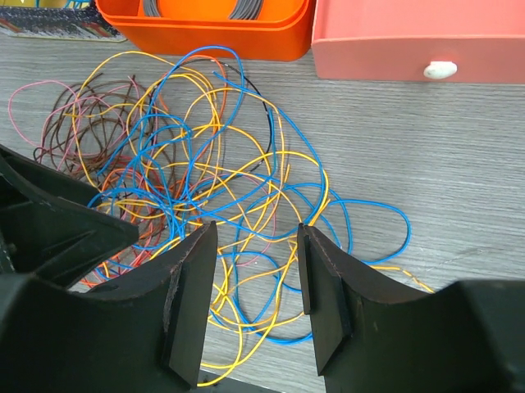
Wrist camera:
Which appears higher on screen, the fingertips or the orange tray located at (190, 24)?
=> The orange tray located at (190, 24)
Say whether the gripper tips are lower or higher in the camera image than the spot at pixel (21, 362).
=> Higher
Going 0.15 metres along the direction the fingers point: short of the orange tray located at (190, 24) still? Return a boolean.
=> True
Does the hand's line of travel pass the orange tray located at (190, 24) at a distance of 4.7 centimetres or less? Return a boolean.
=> False
